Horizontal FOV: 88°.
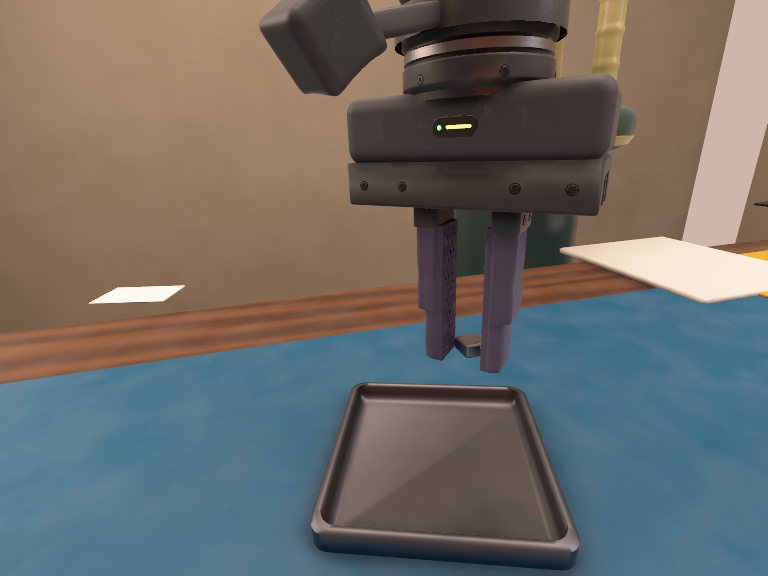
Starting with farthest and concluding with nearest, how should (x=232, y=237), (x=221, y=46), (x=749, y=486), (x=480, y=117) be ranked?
(x=232, y=237) → (x=221, y=46) → (x=749, y=486) → (x=480, y=117)

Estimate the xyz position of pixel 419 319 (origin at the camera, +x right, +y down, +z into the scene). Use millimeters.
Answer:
(41, 36, 458)

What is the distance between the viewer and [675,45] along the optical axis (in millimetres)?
1907

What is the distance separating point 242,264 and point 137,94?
72.8 cm

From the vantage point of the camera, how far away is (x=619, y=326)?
0.411 m

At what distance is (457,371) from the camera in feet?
1.127

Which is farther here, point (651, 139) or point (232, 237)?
point (651, 139)

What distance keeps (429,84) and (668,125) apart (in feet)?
8.182

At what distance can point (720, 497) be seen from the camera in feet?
0.709

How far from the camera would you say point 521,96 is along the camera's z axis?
0.474 feet

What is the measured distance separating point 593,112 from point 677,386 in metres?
0.274

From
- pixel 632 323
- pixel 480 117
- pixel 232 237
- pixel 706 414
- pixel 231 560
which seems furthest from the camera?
pixel 232 237

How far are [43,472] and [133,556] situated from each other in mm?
108

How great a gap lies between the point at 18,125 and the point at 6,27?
0.995 ft

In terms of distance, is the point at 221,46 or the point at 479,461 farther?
the point at 221,46

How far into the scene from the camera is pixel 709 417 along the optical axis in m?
0.276

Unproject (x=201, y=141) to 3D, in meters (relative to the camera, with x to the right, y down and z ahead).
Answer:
(-0.714, -0.573, 1.554)

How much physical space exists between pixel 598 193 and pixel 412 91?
0.083 m

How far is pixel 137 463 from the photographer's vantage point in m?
0.257

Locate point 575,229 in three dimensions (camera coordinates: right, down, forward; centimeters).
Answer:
(43.0, -13.1, 89.2)

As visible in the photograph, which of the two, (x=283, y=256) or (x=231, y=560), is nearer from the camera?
(x=231, y=560)

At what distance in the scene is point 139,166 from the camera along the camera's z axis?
1.531 m

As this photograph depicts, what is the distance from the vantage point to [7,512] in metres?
0.225
